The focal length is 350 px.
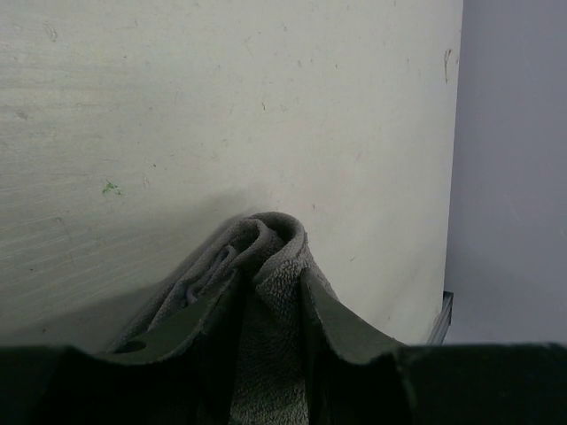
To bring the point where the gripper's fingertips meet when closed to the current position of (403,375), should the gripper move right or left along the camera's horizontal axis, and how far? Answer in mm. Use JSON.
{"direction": "right", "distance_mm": 19}

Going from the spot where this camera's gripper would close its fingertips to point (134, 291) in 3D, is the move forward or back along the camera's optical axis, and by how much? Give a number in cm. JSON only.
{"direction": "back", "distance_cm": 2.5}

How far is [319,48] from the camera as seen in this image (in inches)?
8.10

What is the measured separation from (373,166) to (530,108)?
41.9 cm

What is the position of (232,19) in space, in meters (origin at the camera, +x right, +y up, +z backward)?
(-0.024, 0.084, -0.147)

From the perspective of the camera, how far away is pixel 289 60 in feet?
0.598

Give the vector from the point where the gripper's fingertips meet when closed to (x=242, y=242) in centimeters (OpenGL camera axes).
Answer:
(-1.2, 1.3, -0.3)

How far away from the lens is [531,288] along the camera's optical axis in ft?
2.042

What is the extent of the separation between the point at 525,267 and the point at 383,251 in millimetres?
437

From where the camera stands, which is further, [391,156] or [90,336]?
[391,156]

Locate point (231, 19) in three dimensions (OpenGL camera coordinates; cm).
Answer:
(-2.5, 8.4, -14.6)

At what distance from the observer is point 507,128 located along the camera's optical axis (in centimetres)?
56.9

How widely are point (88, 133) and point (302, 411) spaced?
0.402 feet

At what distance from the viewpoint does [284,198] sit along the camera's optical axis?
0.194 metres

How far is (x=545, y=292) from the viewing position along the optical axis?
0.611 metres

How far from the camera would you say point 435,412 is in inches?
1.18

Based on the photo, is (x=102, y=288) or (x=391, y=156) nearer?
(x=102, y=288)

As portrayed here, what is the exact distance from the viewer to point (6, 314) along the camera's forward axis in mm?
93

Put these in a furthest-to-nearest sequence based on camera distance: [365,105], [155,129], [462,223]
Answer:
[462,223] → [365,105] → [155,129]

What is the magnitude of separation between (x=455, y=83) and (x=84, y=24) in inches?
22.35

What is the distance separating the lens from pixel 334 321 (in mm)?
88

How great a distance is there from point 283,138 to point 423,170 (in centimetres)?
30.1

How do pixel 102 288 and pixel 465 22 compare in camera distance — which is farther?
pixel 465 22

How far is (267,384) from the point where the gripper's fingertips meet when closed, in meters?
0.044

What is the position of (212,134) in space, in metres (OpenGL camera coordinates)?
(-0.032, 0.034, -0.145)

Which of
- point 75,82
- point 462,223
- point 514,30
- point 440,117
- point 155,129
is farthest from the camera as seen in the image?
point 462,223

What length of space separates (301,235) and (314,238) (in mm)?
83
